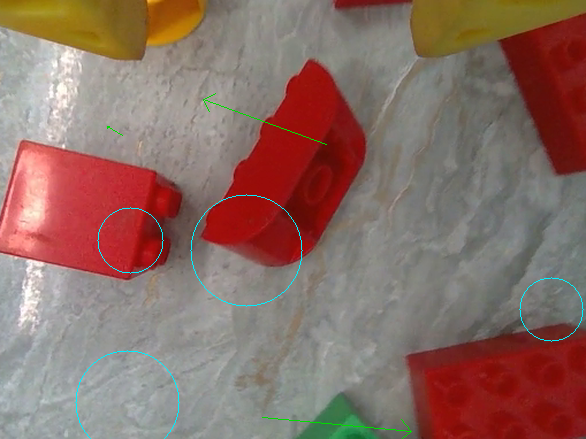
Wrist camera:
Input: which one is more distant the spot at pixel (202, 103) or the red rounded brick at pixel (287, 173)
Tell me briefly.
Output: Looks like the spot at pixel (202, 103).
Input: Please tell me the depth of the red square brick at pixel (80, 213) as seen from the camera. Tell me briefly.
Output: Roughly 0.123 m from the viewpoint.
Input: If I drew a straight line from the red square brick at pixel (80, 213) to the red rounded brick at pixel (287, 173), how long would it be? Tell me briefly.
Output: roughly 0.058 m
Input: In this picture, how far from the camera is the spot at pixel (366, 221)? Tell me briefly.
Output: Somewhere near 0.164 m.
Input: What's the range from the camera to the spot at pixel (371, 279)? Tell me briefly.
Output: 0.164 m, roughly.
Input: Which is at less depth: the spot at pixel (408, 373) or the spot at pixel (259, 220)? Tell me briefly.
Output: The spot at pixel (259, 220), I think.
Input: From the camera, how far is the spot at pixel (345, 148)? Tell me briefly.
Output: Depth: 0.139 m.
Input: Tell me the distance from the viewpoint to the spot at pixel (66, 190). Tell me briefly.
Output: Roughly 0.123 m from the viewpoint.
